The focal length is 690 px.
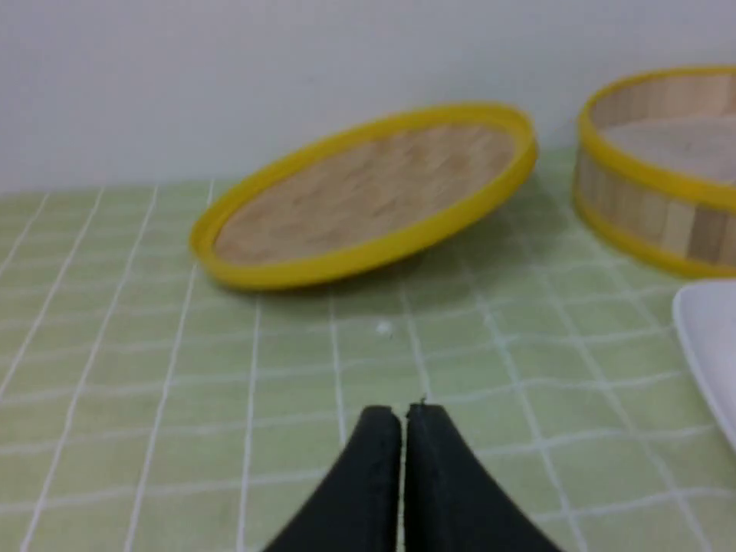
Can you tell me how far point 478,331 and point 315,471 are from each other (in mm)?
137

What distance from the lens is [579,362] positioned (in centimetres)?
38.3

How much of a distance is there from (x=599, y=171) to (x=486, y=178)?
0.08 metres

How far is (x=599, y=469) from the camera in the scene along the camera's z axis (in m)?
0.32

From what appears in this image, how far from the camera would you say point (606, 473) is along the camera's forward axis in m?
0.32

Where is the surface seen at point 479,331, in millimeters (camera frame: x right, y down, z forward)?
(67, 33, 412)

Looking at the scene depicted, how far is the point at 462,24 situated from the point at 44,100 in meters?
0.35

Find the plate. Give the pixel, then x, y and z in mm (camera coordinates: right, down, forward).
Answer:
(733, 352), at (197, 41, 369)

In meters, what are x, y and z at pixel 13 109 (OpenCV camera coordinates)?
(-0.294, -0.139, 0.590)

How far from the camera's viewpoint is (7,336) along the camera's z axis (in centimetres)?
43.8

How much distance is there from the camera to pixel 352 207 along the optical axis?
0.53m

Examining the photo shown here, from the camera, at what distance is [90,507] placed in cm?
32.1

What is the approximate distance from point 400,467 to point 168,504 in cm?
25.1

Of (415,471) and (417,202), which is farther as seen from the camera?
(417,202)

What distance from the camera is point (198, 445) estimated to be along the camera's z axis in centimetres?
34.9

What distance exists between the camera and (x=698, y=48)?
0.60 m

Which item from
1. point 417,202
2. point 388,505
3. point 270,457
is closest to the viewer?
point 388,505

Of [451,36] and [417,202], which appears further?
[451,36]
